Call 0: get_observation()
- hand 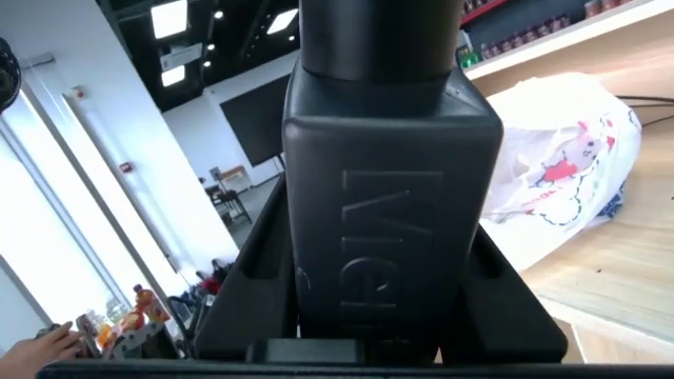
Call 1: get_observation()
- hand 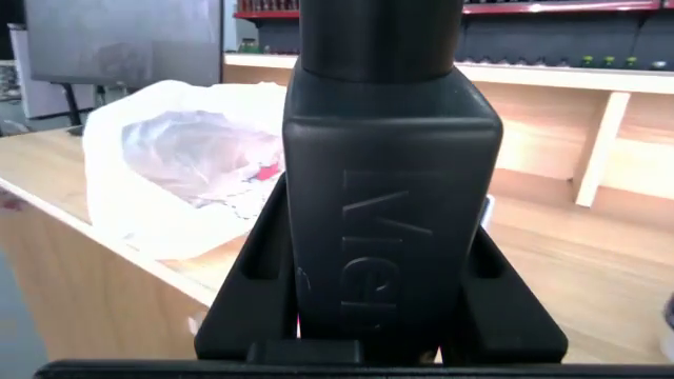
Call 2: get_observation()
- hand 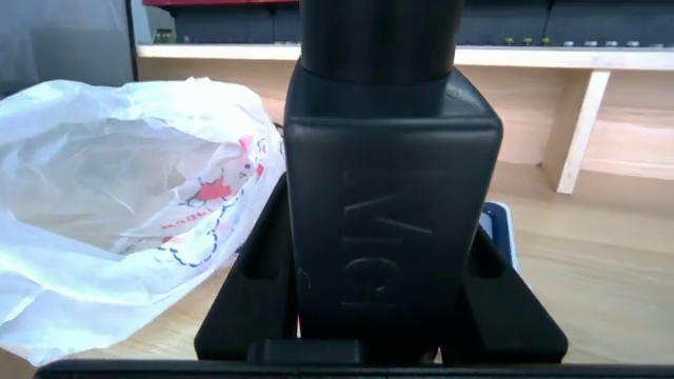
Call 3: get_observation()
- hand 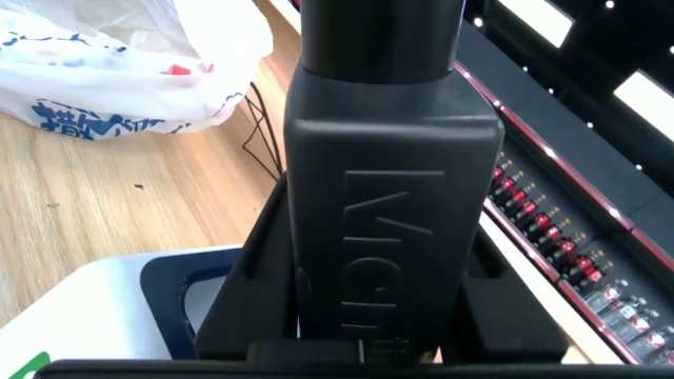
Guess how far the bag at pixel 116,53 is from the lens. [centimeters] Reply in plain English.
Looks like 18.6 cm.

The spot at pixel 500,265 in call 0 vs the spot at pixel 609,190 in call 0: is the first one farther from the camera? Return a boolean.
false

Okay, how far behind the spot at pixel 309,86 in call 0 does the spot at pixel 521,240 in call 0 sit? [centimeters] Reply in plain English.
Roughly 30.0 cm.

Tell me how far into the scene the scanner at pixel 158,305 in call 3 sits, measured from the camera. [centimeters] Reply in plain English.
It's about 9.4 cm away.

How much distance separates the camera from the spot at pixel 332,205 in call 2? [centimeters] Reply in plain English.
Close to 6.2 cm.

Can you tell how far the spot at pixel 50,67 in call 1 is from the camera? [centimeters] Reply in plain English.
The camera is 85.5 cm from the spot at pixel 50,67 in call 1.

